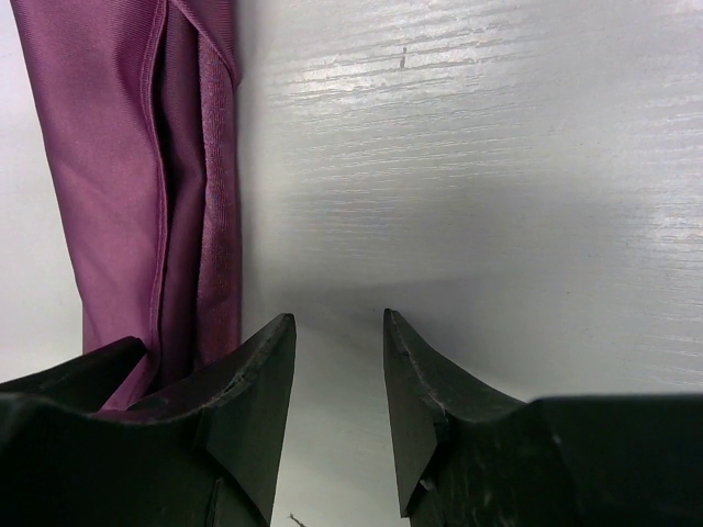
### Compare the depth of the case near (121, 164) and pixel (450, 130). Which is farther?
The case near (121, 164) is deeper.

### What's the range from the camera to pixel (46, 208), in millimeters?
It's 215 millimeters away.

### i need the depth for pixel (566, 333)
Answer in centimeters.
It's roughly 12.7 centimeters from the lens.

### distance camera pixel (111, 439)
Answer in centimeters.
Estimated at 4.4 centimeters.

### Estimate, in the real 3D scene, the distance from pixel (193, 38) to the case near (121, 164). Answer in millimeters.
They're about 58 millimeters apart.

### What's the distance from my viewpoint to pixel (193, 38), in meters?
It's roughly 0.131 meters from the lens.

